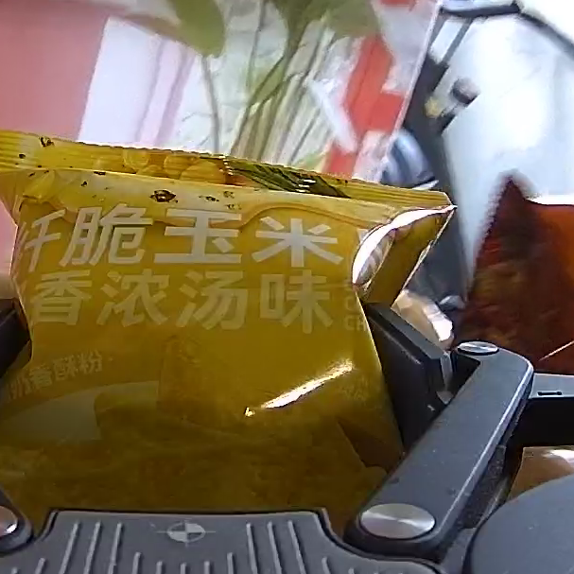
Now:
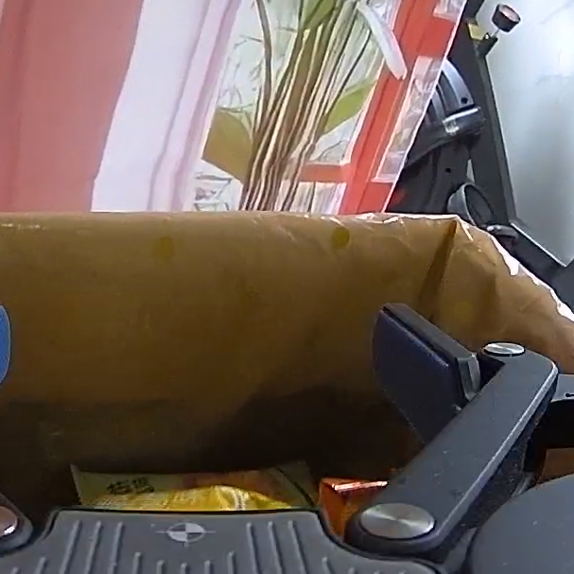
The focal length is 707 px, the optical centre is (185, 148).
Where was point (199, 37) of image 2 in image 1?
[147, 109]
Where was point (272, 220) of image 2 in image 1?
moved
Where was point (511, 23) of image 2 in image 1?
[468, 98]
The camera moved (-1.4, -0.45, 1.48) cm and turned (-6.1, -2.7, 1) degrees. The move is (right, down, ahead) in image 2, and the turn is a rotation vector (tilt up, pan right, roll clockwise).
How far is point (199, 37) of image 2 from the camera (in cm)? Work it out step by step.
In image 1: (147, 109)
Lens distortion: small
Corrected for the turn = (147, 109) rotated by (6.1, 2.7, -1) degrees = (179, 33)
Shift in x = 179 − 199 = -20 px
Pixels from centre = 179 − 185 = -6 px
Depth = (focal length × move right − pixels from centre × move ahead) ÷ shift = (707 × (-1.4) − (-6) × 1.48) ÷ (-20) = (-989.8 − (-8.88)) ÷ (-20) = -980.92 ÷ (-20) = 49.0 cm
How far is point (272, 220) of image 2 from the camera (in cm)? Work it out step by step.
In image 1: it moved, so can't triangulate
Depth by eye ≈ 32.3 cm
